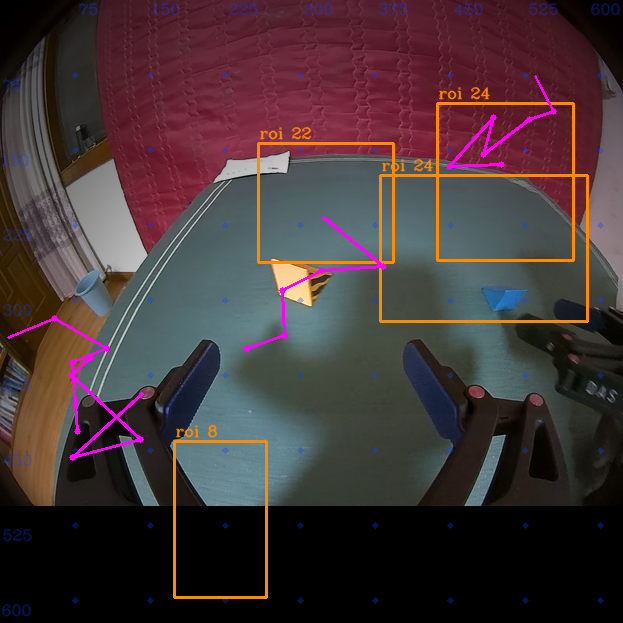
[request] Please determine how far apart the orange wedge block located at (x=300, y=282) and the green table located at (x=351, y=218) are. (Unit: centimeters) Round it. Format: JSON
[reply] {"result_cm": 14}
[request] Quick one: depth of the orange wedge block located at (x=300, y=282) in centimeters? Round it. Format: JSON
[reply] {"result_cm": 17}
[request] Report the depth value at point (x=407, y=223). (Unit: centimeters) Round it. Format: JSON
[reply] {"result_cm": 27}
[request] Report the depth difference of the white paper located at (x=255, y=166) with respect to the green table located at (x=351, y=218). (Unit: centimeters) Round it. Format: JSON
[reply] {"result_cm": 16}
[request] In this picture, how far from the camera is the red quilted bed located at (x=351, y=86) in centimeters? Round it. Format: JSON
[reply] {"result_cm": 40}
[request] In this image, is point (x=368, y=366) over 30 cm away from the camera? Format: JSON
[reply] {"result": false}
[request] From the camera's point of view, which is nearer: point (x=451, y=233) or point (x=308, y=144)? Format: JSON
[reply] {"result": "point (x=451, y=233)"}
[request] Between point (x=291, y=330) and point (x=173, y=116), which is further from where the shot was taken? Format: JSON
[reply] {"result": "point (x=173, y=116)"}
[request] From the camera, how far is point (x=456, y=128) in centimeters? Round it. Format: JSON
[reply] {"result_cm": 42}
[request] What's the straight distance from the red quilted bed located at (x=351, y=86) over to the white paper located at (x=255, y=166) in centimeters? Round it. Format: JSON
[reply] {"result_cm": 27}
